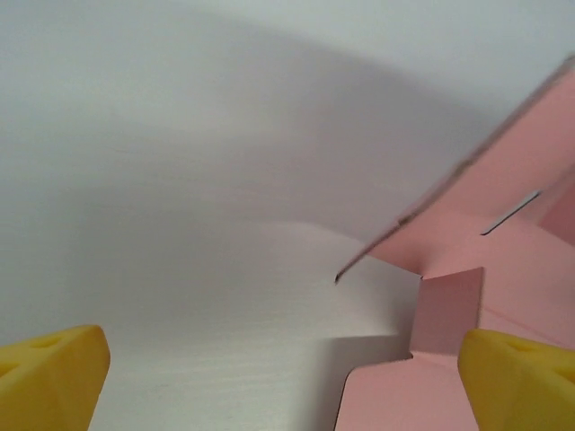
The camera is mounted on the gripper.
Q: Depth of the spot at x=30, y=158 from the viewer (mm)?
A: 145
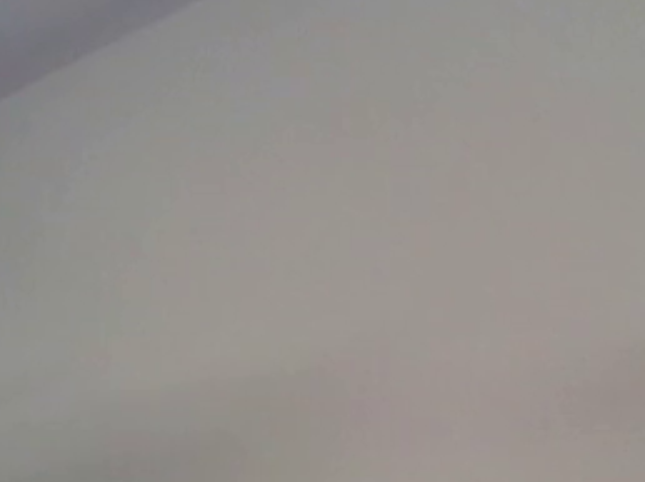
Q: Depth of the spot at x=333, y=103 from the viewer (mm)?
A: 425
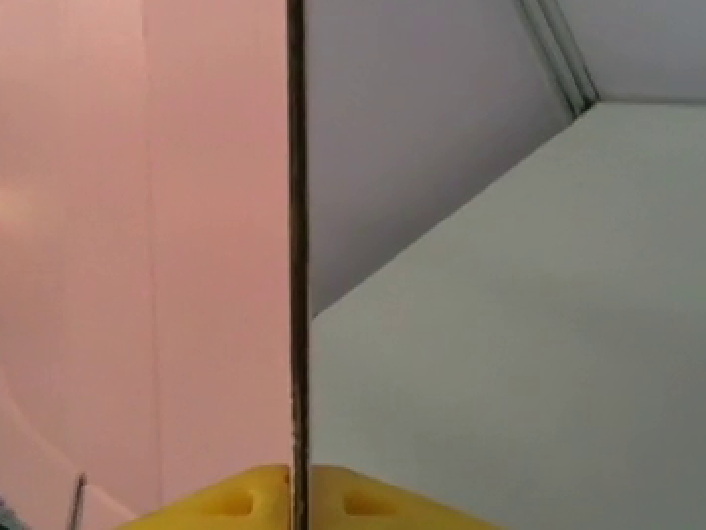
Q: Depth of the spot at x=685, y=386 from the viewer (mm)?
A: 483
